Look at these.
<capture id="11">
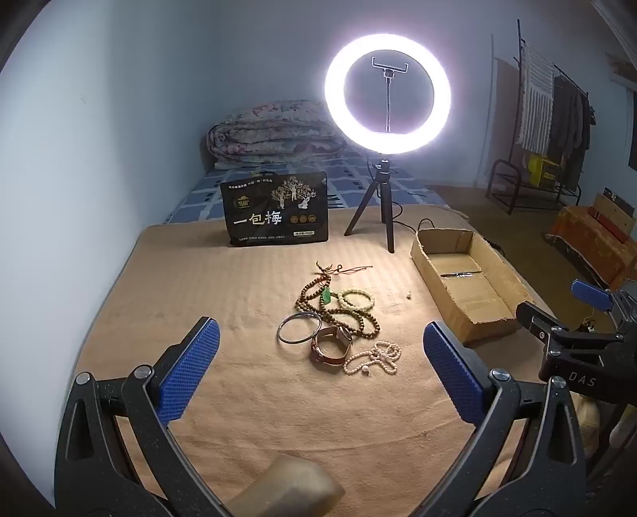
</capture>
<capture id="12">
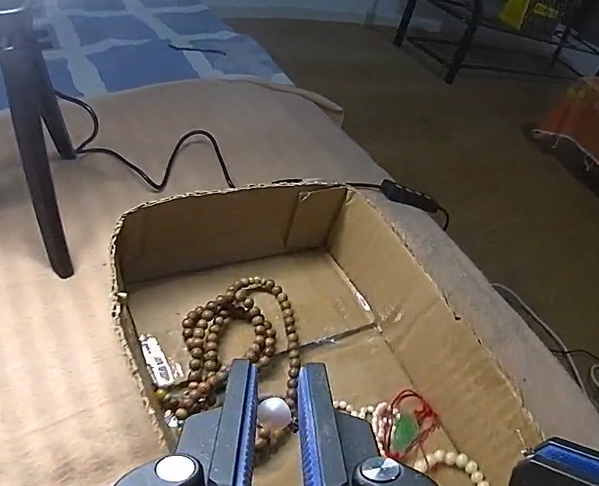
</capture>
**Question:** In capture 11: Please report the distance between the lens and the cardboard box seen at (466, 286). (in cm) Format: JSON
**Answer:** {"result_cm": 42.9}

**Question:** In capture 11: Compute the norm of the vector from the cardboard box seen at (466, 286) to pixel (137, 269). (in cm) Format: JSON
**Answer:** {"result_cm": 73.3}

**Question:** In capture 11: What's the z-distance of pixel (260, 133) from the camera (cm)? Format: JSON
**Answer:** {"result_cm": 108.4}

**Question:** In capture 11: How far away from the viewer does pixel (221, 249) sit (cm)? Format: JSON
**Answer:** {"result_cm": 54.4}

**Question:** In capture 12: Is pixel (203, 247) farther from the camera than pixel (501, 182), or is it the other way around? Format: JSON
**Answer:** {"result": "pixel (501, 182)"}

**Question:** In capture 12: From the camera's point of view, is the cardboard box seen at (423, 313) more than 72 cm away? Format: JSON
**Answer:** {"result": false}

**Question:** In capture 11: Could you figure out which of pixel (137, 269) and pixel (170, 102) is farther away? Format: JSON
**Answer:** {"result": "pixel (170, 102)"}

